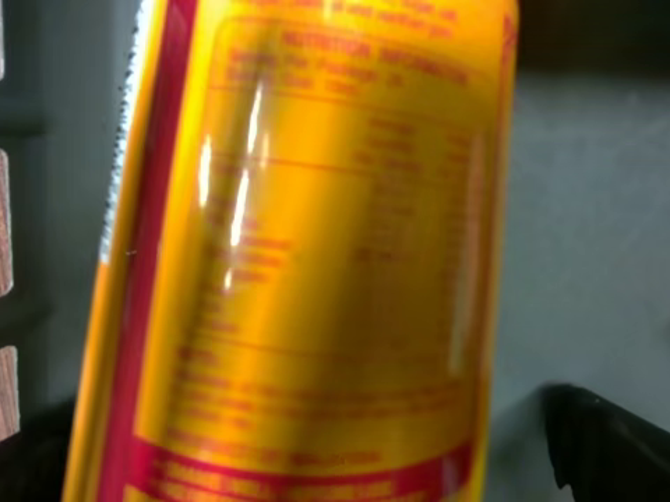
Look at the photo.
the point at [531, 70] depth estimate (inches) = 3.2
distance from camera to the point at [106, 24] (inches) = 3.3
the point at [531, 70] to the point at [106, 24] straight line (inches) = 3.0
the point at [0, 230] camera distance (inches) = 3.3
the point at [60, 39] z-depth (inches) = 3.2
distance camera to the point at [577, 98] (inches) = 3.2
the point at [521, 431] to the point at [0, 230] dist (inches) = 4.4
